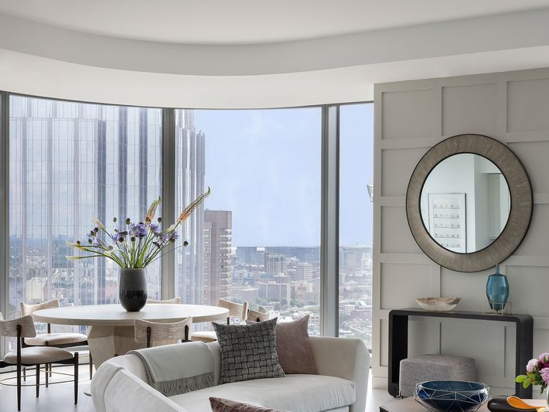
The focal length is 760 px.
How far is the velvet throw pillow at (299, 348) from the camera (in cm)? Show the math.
Endpoints: (291, 320), (299, 374)
Real size ≈ 35.0 cm
Size in the image = √((299 - 291)² + (374 - 320)²) = 55 px
Distance = focal length · real size / size in the image = 760 · 35.0 / 55 = 483.6 cm
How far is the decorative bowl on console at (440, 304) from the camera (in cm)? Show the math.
Endpoints: (416, 302), (459, 302)
Real size ≈ 34.7 cm
Size in the image = 459 - 416 = 43 px
Distance = focal length · real size / size in the image = 760 · 34.7 / 43 = 613.3 cm
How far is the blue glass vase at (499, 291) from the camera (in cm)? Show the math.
Endpoints: (497, 266), (499, 312)
Real size ≈ 36.0 cm
Size in the image = √((499 - 497)² + (312 - 266)²) = 46 px
Distance = focal length · real size / size in the image = 760 · 36.0 / 46 = 594.8 cm
